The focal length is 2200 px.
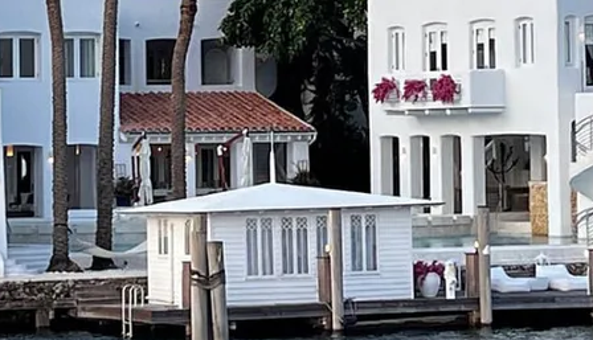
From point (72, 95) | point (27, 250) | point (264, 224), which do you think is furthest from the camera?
point (72, 95)

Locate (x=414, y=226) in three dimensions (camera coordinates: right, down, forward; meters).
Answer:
(2.91, 1.40, 54.00)

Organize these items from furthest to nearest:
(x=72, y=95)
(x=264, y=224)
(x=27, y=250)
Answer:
(x=72, y=95)
(x=27, y=250)
(x=264, y=224)

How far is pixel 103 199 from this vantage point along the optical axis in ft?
155

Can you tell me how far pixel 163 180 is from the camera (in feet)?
198

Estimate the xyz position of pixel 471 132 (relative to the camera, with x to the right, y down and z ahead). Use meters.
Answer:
(4.42, -0.93, 55.41)

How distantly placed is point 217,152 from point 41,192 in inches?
219

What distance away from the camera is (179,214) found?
39963mm

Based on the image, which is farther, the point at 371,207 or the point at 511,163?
the point at 511,163

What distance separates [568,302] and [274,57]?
21.3m

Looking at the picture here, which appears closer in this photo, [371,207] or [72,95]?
[371,207]

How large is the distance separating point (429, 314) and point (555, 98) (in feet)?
46.3

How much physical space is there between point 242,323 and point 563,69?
15.4 m

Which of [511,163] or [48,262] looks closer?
[48,262]

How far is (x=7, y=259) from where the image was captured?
4563 cm

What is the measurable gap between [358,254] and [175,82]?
10591 mm

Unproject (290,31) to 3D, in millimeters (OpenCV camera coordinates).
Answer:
(-162, -3774, 59588)

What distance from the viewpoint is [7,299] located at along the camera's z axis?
138ft

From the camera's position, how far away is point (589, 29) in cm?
5432

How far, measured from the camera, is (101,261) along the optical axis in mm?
46226

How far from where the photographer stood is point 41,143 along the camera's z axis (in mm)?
57479

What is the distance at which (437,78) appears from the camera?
2160 inches

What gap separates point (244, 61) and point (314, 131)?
454 centimetres
